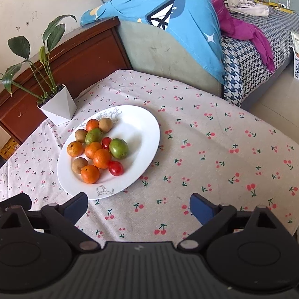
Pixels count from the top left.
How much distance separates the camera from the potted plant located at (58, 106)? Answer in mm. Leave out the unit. 372
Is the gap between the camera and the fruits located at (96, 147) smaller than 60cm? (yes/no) yes
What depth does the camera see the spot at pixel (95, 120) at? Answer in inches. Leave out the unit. 12.5
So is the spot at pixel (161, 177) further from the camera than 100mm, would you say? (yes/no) yes
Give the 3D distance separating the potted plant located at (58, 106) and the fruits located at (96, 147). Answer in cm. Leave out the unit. 19.9
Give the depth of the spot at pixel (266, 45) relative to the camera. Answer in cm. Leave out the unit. 40.9
